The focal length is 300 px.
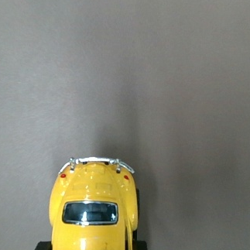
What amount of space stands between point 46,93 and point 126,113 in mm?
64

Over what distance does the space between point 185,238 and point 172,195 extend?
37mm

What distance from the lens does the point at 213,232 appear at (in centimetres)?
23.7

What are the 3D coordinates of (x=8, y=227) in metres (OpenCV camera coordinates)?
(-0.093, 0.081, 0.228)

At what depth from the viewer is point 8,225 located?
8.99 inches

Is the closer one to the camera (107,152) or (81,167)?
(81,167)

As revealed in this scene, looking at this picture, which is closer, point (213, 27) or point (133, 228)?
point (133, 228)

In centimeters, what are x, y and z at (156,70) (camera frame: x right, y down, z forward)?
(2.3, -4.1, 23.5)

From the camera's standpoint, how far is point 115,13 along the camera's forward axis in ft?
0.764

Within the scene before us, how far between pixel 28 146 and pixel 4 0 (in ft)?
0.370

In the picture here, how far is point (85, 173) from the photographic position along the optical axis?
0.150 m

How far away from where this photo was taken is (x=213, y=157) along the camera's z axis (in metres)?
0.237

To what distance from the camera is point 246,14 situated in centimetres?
23.8

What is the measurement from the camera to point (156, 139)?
0.235m

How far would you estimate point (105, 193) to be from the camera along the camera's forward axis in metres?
0.140

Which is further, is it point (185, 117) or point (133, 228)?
point (185, 117)

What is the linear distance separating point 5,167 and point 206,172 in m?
0.158

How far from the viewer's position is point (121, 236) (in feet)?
0.441

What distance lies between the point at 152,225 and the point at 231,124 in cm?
10.1

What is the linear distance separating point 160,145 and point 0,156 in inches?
4.93

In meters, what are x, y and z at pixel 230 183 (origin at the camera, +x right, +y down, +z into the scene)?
(0.083, 0.047, 0.238)
